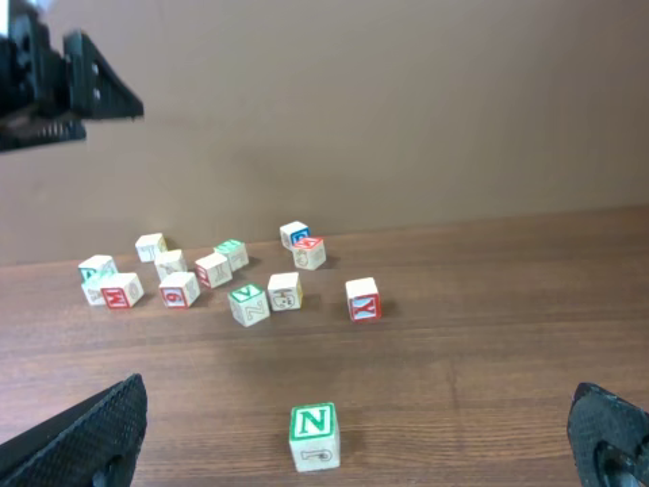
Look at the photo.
Work out whether the surface at x=422, y=20 or the surface at x=214, y=160 is the more distant one. Use a full sentence.
Comparing the surface at x=422, y=20 with the surface at x=214, y=160, the object at greater depth is the surface at x=214, y=160.

need distance the surface at x=27, y=272 to the surface at x=262, y=259
Report lengths in millimetres. Use a full sentence.
Measured point to point, the surface at x=27, y=272 and the surface at x=262, y=259 are 357 millimeters apart.

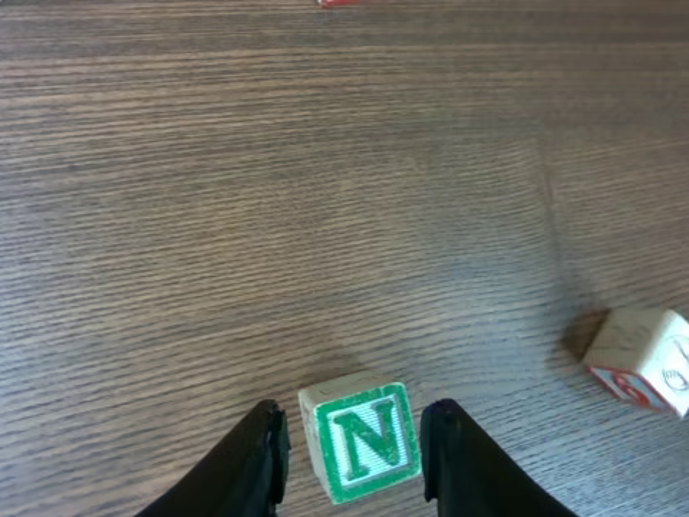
Work out whether the surface at x=12, y=404 or the surface at x=551, y=376 is the more distant one. Use a full sentence.
Comparing the surface at x=12, y=404 with the surface at x=551, y=376, the object at greater depth is the surface at x=551, y=376.

need distance the surface at x=435, y=131 to the surface at x=12, y=404
Report lengths in millimetres. Use a full sentence.
Measured point to point, the surface at x=435, y=131 and the surface at x=12, y=404 are 177 millimeters apart.

